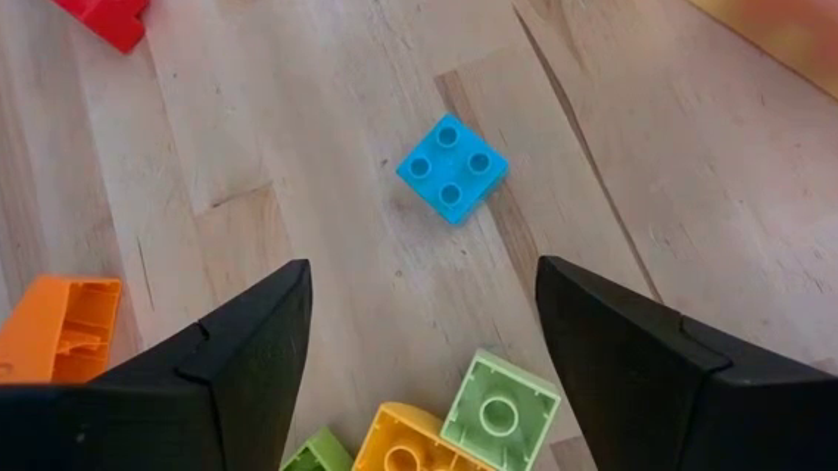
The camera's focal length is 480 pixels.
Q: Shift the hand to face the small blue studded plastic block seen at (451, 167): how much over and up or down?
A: right 14 mm; up 4 mm
